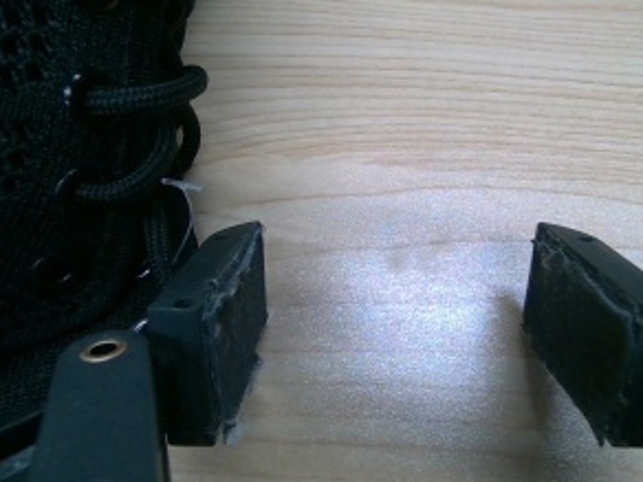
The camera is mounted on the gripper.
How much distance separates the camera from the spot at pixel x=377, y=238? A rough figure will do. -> 5 in
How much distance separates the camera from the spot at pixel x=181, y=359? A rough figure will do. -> 3 in
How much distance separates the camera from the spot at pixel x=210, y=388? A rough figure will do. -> 3 in
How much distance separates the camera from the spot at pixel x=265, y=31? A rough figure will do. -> 6 in
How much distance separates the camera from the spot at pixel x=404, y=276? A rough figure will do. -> 5 in
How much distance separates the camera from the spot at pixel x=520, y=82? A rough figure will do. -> 6 in
